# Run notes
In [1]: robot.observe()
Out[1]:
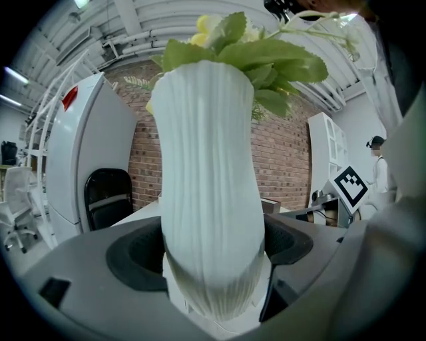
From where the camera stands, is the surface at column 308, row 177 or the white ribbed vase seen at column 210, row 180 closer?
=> Between the white ribbed vase seen at column 210, row 180 and the surface at column 308, row 177, the nearer to the camera turns out to be the white ribbed vase seen at column 210, row 180.
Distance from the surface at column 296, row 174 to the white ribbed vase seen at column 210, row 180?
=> The vector from the white ribbed vase seen at column 210, row 180 to the surface at column 296, row 174 has a length of 1.477 metres.
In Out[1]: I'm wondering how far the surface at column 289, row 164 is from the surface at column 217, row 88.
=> The vector from the surface at column 217, row 88 to the surface at column 289, row 164 has a length of 1.377 metres.
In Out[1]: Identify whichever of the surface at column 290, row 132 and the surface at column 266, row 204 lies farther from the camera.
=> Of the surface at column 290, row 132 and the surface at column 266, row 204, the more remote from the camera is the surface at column 290, row 132.
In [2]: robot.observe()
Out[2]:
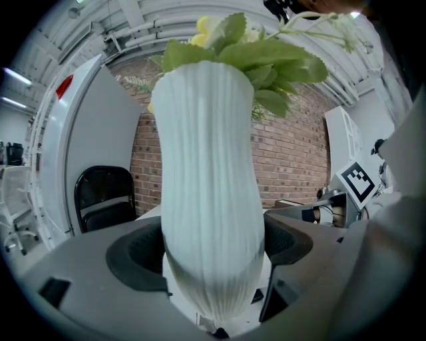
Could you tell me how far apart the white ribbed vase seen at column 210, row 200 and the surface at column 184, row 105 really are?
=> Measured in 3D, the distance from the white ribbed vase seen at column 210, row 200 to the surface at column 184, row 105 is 0.057 metres.
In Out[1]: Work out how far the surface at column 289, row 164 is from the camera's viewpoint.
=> The surface at column 289, row 164 appears at a camera distance of 1.066 metres.
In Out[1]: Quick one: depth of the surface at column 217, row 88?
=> The camera is separated from the surface at column 217, row 88 by 0.052 metres.
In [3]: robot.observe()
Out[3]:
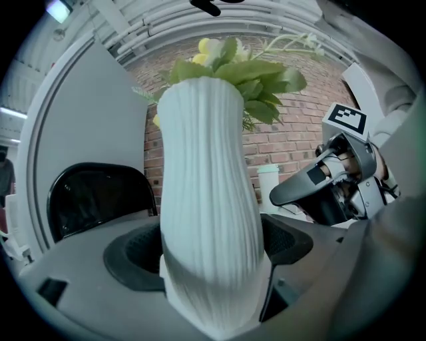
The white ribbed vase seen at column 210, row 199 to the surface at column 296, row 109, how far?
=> Straight-line distance, the white ribbed vase seen at column 210, row 199 to the surface at column 296, row 109: 0.840 metres.
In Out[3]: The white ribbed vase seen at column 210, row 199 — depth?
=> The scene depth at the white ribbed vase seen at column 210, row 199 is 0.062 metres.
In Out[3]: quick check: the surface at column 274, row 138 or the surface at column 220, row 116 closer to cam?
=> Between the surface at column 220, row 116 and the surface at column 274, row 138, the nearer to the camera turns out to be the surface at column 220, row 116.
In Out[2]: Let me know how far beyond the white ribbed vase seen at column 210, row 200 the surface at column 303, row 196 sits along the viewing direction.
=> From the camera, the surface at column 303, row 196 is more distant than the white ribbed vase seen at column 210, row 200 by 0.802 metres.
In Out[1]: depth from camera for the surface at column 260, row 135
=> The range from the camera to the surface at column 260, row 135 is 1.021 metres.
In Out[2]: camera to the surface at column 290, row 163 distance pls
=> The camera is separated from the surface at column 290, row 163 by 0.847 metres.
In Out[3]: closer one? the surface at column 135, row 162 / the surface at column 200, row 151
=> Looking at the surface at column 135, row 162 and the surface at column 200, row 151, what sits nearer the lens is the surface at column 200, row 151.
